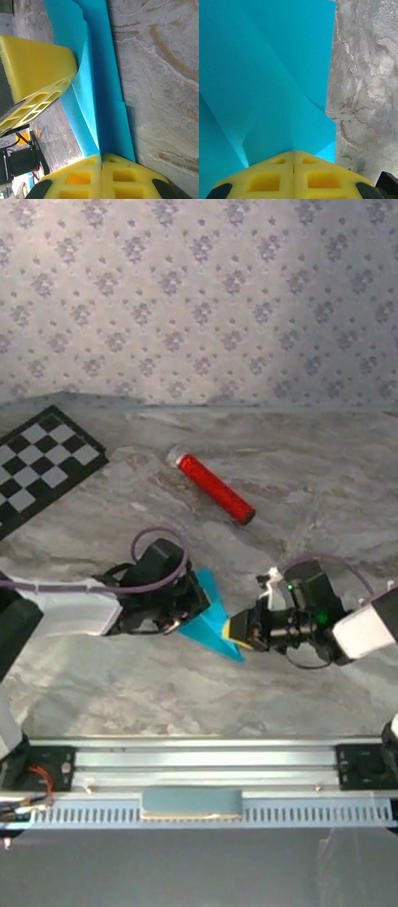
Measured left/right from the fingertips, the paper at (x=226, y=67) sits 2.3 cm to the left.
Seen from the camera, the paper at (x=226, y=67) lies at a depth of 6.9 cm.
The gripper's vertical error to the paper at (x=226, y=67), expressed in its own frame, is 4.8 cm up.
